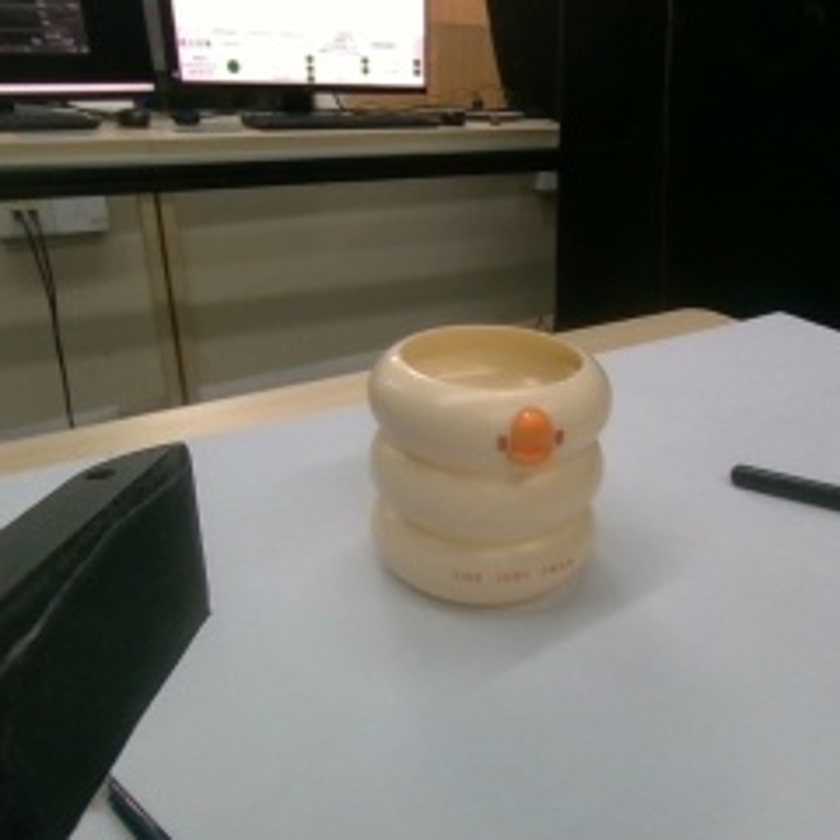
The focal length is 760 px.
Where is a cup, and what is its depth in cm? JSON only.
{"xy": [488, 463], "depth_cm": 28.8}
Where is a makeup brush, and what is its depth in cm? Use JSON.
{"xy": [827, 495], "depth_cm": 40.7}
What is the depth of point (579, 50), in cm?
136.1
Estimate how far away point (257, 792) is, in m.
0.239
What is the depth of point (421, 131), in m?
1.538
